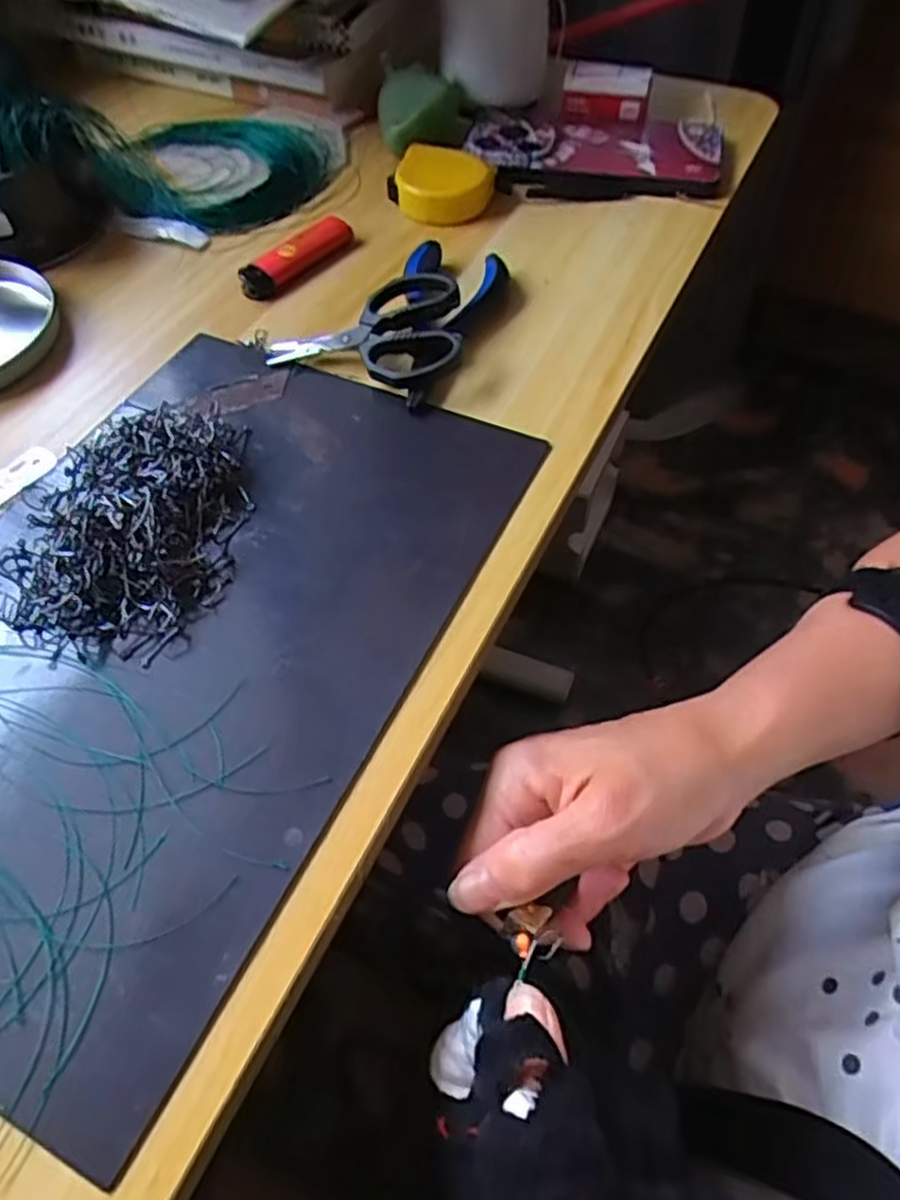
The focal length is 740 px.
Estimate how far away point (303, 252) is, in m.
0.41
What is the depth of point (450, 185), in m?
0.44
